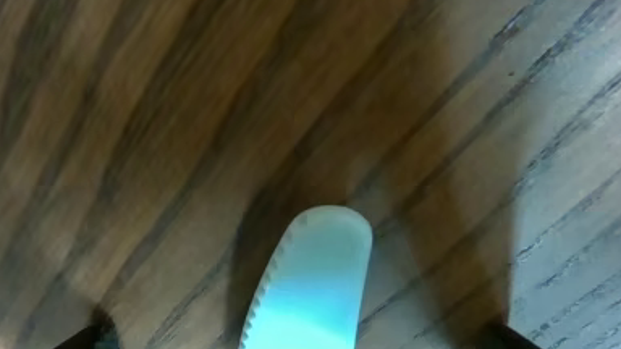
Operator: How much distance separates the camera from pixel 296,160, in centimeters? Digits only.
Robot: 7
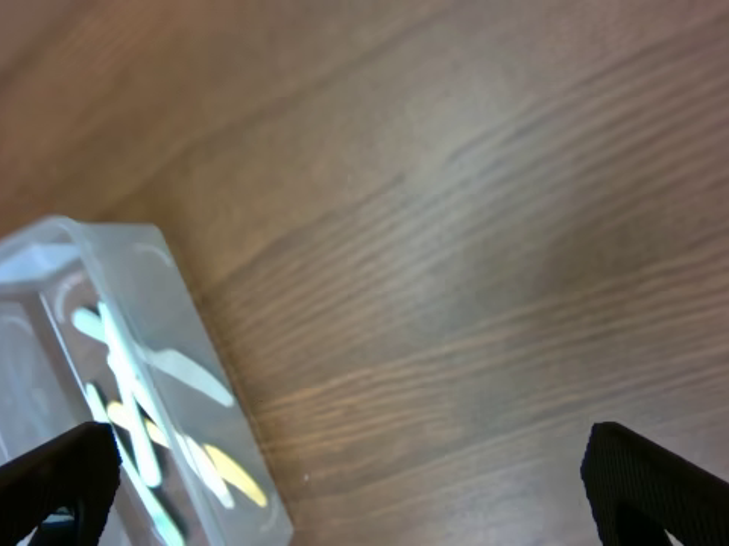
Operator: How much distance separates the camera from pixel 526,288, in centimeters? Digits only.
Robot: 34
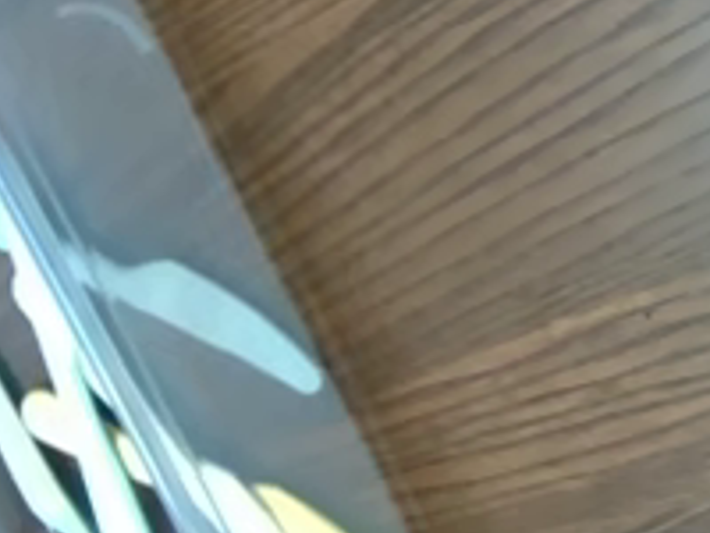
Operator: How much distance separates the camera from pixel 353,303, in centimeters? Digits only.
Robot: 41
